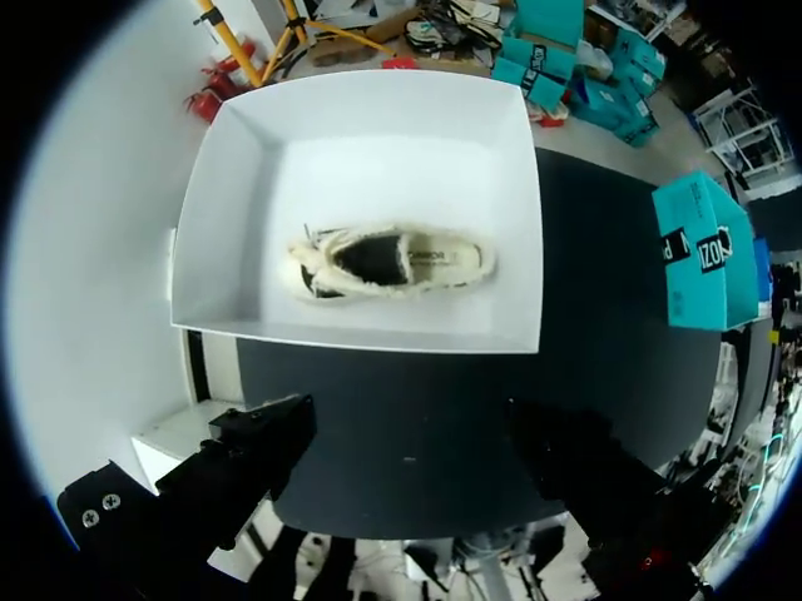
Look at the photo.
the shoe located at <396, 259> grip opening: 7.3cm
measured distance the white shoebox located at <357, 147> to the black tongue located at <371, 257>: 19.6cm
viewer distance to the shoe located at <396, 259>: 27.3cm
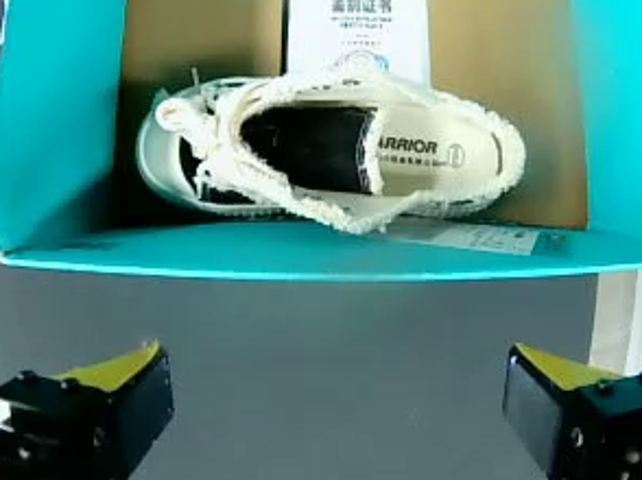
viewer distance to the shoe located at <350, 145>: 27.4cm
